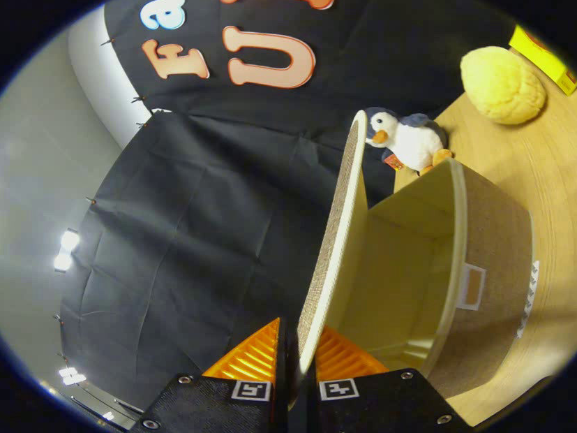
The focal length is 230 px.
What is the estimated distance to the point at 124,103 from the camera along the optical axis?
1237 mm

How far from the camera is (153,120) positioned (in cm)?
114.2

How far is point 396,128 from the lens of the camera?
418 mm

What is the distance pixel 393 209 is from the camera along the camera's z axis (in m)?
0.31

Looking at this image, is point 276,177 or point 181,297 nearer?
point 181,297

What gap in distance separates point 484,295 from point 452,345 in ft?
0.18

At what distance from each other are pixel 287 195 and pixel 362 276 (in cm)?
70.5

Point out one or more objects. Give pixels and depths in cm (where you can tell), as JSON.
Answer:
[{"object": "yellow carton", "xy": [543, 59]}, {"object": "lid", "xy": [335, 244]}, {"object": "storage box", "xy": [490, 279]}, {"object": "penguin plush", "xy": [410, 140], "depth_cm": 41.4}, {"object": "yellow round cushion", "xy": [501, 84]}, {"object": "black cloth wall", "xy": [192, 230], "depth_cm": 93.4}]

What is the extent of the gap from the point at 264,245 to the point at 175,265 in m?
0.41

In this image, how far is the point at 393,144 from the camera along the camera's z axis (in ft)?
1.47

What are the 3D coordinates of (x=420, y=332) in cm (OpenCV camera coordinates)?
(22.0, 22.0, 29.0)

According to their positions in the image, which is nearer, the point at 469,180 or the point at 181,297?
the point at 469,180

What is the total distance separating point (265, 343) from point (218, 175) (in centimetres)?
100.4

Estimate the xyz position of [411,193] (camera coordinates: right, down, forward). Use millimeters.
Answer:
(153, -35, 255)

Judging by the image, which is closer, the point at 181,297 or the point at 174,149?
the point at 181,297

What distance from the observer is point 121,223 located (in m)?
0.94

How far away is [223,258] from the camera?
2.950ft

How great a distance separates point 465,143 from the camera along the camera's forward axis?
0.35 metres
